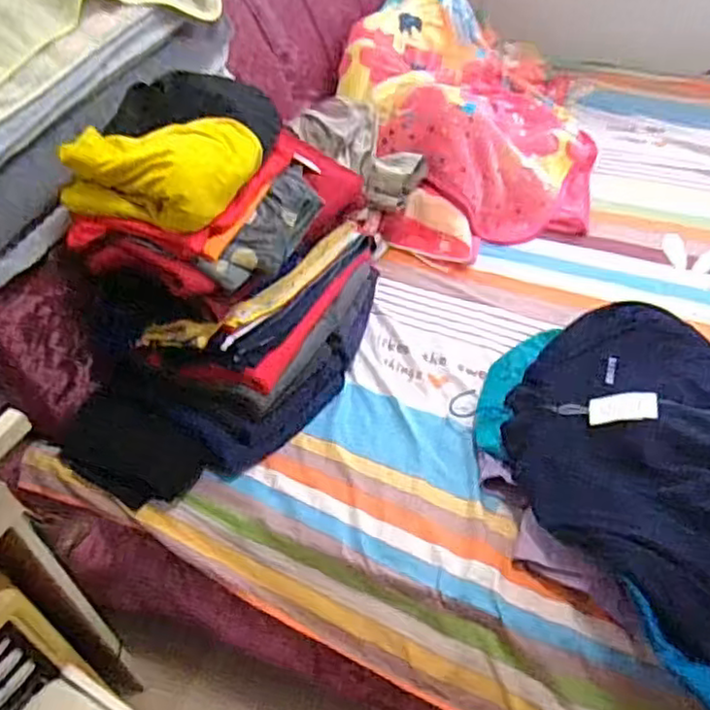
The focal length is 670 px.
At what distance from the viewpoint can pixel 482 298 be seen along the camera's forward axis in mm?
1391

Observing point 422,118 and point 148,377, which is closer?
point 148,377

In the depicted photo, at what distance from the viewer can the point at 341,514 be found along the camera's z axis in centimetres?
100.9

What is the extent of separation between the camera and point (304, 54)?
155.1cm

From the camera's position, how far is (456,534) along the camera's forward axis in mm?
960

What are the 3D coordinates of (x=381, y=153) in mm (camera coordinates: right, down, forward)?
(53, -414, 1471)

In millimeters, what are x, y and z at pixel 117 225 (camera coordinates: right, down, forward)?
(-328, -173, 939)

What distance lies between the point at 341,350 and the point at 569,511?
1.542 ft

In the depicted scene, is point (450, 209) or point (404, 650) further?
point (450, 209)

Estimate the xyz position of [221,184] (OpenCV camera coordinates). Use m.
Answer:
(-0.180, -0.225, 0.929)

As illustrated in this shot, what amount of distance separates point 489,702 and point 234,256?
0.725 m

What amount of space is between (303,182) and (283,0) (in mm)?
634

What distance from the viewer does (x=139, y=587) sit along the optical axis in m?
1.095

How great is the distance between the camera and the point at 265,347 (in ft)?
3.376

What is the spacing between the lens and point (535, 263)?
142.7cm

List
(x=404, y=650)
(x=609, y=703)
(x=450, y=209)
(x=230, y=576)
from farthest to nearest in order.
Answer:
(x=450, y=209)
(x=230, y=576)
(x=404, y=650)
(x=609, y=703)

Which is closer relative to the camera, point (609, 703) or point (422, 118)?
point (609, 703)

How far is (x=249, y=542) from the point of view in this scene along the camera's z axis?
100.5 cm

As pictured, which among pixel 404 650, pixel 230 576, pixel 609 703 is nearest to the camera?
pixel 609 703

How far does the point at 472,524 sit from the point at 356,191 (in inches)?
23.96

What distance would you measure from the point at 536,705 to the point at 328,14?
1482mm

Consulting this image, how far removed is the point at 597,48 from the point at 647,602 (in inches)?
73.99

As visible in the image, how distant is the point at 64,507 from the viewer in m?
1.077
